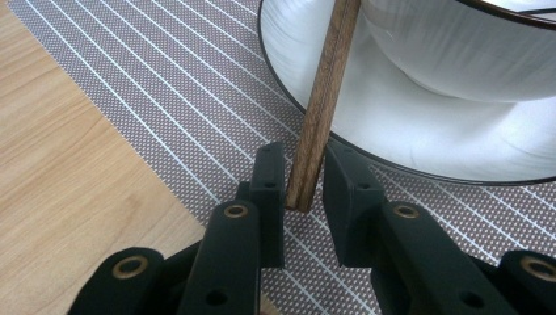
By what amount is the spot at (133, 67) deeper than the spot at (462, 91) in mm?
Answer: About 65 millimetres further away.
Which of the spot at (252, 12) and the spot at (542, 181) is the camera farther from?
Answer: That would be the spot at (252, 12).
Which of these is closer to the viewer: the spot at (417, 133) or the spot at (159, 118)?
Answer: The spot at (417, 133) is nearer.
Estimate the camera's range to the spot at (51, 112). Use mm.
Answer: It's about 161 millimetres away.
